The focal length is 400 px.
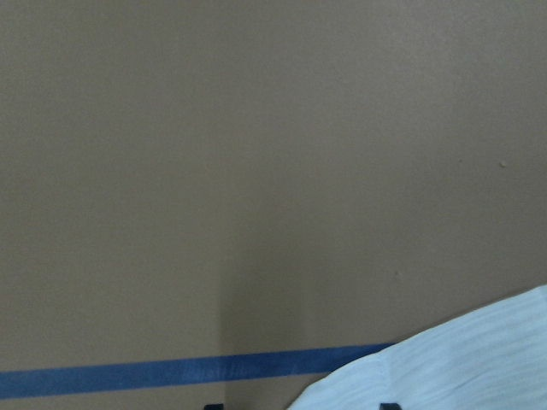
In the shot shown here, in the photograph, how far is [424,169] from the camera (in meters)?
0.175

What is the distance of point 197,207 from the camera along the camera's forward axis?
15.9 centimetres

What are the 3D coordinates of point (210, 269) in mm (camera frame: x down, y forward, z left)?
(25, 159, 25)

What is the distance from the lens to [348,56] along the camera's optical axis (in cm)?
17.2

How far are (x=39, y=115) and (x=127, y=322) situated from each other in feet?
0.284

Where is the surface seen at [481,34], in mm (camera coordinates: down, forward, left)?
(-80, 182, -96)

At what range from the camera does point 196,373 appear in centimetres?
15.6

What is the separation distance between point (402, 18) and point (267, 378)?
16.6 centimetres

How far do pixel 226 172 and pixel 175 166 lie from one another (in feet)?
0.066

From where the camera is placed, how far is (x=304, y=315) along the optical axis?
0.536ft

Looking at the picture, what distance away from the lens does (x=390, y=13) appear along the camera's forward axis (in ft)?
0.579

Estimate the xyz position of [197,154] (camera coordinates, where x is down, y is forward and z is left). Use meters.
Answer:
(-0.022, 0.161, 0.031)

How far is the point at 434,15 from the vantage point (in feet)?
0.589

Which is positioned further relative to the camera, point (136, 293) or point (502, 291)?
point (502, 291)

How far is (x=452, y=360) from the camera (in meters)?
0.170

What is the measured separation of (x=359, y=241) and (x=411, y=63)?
0.083 m

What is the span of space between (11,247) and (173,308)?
0.212 ft

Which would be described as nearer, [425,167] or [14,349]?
[14,349]

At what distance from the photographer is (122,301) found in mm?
153

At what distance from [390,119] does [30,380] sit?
0.177 meters

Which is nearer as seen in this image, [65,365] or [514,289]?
[65,365]
